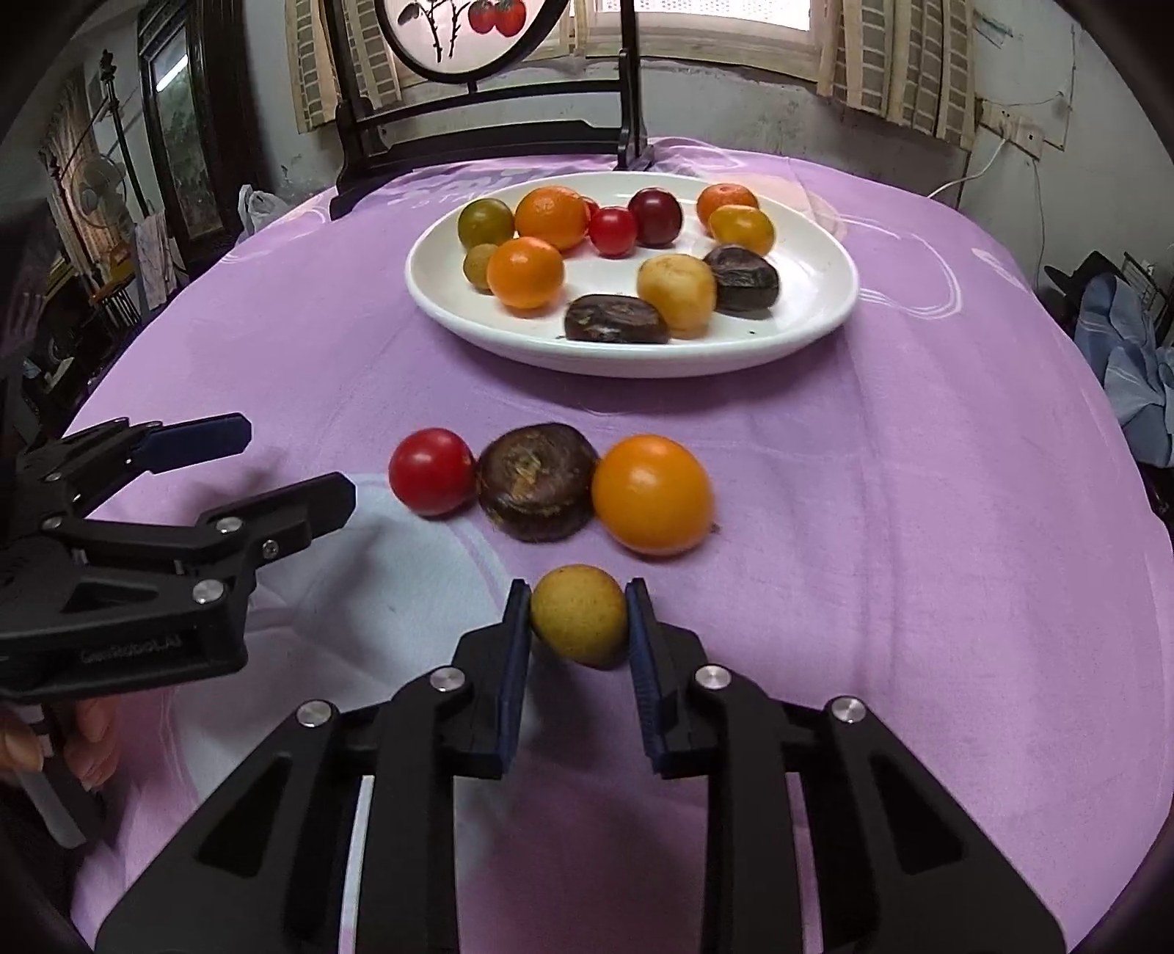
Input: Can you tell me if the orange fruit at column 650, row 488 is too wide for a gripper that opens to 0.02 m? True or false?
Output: true
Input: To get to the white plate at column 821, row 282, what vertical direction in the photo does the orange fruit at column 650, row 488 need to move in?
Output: up
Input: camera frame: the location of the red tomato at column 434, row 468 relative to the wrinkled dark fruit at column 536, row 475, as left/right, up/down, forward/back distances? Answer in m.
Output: left by 0.033 m / up by 0.002 m / back by 0.001 m
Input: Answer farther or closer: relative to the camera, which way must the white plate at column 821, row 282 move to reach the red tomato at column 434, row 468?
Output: closer
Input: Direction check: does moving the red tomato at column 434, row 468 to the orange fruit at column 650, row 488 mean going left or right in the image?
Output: right
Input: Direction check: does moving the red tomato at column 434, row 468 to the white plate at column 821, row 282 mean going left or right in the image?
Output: right
